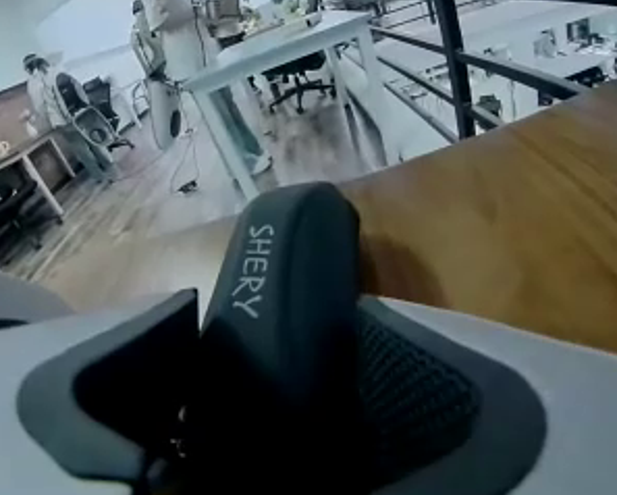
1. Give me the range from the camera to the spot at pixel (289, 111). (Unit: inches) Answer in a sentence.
The camera sees the spot at pixel (289, 111) at a depth of 104.2 inches.
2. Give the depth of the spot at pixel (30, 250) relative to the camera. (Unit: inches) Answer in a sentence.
Seen from the camera, the spot at pixel (30, 250) lies at a depth of 89.2 inches.
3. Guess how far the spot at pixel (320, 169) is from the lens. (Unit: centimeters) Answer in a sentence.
The camera sees the spot at pixel (320, 169) at a depth of 175.6 centimeters.
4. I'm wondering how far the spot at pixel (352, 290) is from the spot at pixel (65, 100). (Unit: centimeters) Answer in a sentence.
The spot at pixel (352, 290) lies at a distance from the spot at pixel (65, 100) of about 343.7 centimeters.
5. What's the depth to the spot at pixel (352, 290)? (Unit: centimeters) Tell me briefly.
The spot at pixel (352, 290) sits 13.3 centimeters from the camera.
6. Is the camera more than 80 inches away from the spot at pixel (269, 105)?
yes
